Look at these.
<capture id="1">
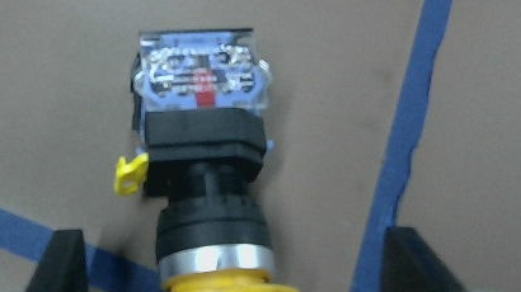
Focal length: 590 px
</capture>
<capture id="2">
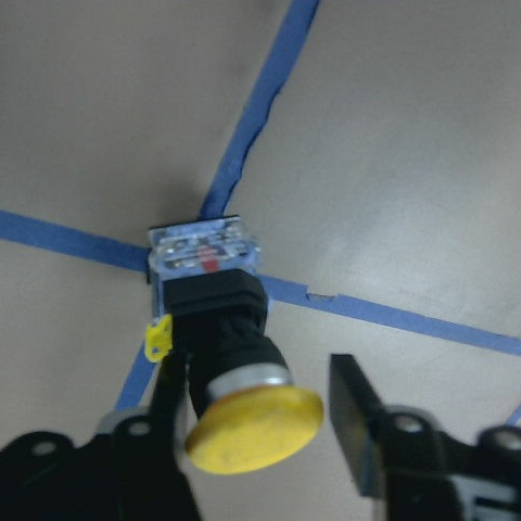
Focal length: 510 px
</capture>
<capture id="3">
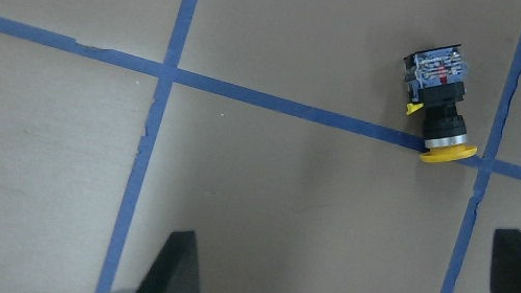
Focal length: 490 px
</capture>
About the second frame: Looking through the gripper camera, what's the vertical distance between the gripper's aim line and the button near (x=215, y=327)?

Offset is 0.8 inches up.

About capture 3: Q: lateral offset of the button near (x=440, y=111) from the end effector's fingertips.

Something like 2.9 inches to the right.

